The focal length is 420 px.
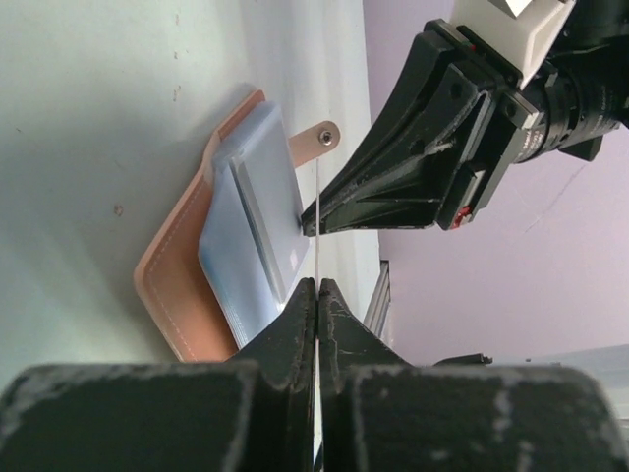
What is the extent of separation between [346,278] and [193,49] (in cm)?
31.1

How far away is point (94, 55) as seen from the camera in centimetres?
13.1

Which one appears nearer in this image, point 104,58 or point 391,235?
point 104,58

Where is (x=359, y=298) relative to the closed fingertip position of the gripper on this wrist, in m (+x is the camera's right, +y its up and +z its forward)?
(0.054, -0.059, 0.373)

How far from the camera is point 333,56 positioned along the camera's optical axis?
1.362ft

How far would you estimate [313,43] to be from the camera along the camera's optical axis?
13.73 inches

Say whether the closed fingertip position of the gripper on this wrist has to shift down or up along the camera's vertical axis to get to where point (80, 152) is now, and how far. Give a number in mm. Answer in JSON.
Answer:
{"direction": "up", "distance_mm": 43}

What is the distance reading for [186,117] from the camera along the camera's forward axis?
0.581 ft

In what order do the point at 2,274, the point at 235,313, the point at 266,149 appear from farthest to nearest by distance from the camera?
the point at 266,149 > the point at 235,313 > the point at 2,274

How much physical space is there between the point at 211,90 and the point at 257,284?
0.092 metres

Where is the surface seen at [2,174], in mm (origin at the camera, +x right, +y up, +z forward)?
(-76, 15, 103)

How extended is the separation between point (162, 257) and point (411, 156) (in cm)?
13.3

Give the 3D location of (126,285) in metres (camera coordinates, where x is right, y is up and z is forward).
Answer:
(-0.063, -0.017, 0.143)

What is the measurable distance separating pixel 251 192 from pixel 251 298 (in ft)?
0.153

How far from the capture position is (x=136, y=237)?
0.483 feet

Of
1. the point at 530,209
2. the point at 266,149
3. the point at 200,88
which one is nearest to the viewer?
the point at 200,88

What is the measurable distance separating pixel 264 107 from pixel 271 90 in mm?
47

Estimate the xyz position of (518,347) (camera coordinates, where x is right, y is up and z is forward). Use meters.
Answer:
(0.364, -0.199, 0.742)

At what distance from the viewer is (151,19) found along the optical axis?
0.156 m

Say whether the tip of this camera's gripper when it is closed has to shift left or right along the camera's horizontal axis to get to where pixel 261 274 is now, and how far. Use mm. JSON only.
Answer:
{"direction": "left", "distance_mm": 26}

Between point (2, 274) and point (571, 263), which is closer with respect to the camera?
point (2, 274)

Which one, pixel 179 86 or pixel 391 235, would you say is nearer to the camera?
pixel 179 86

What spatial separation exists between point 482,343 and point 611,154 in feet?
1.226

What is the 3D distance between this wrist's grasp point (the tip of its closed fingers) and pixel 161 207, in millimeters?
67

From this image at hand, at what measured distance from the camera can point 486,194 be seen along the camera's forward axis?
0.240 metres

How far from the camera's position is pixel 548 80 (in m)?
0.223

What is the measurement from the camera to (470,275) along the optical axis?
722mm
